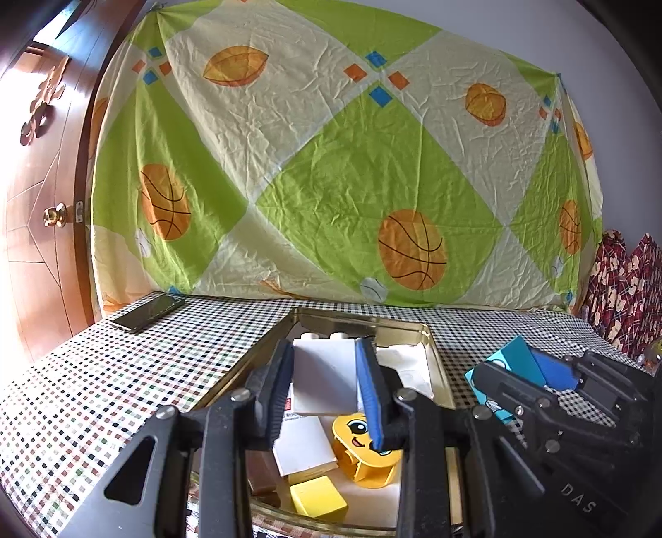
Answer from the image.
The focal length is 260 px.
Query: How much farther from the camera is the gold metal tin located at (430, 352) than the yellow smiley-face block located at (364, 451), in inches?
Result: 5.2
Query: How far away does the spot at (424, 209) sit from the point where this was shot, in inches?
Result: 17.7
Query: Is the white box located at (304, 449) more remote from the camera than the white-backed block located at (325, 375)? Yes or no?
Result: Yes.
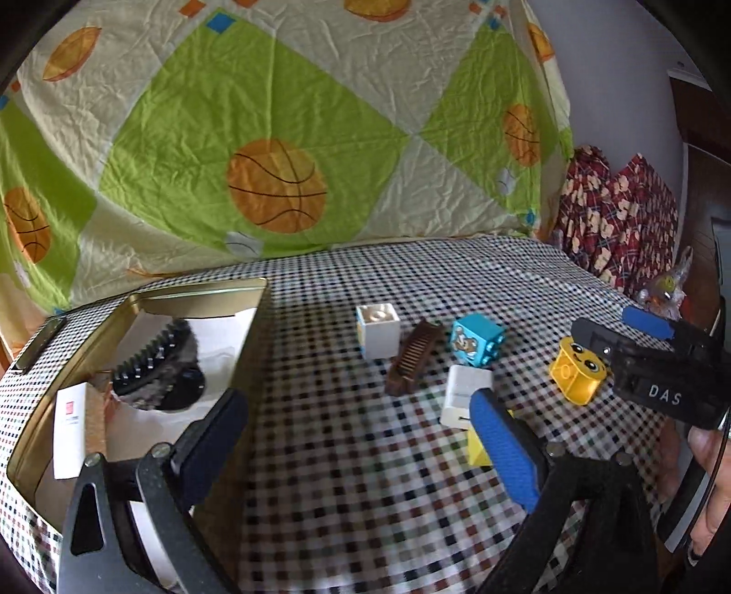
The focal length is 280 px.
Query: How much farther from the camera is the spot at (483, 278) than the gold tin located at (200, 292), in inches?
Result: 4.5
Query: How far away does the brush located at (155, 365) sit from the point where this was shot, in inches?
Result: 5.4
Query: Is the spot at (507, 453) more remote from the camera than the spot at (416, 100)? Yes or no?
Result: No.
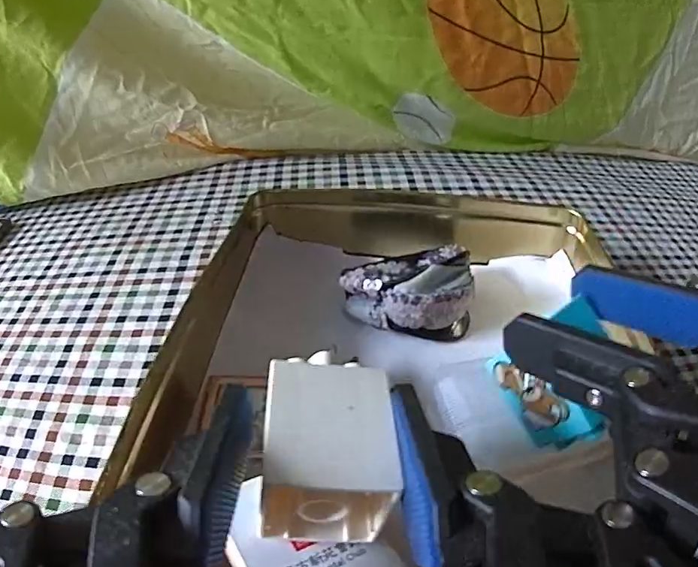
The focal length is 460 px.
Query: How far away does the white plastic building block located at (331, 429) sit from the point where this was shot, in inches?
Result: 4.0
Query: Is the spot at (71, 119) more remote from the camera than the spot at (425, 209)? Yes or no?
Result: Yes.
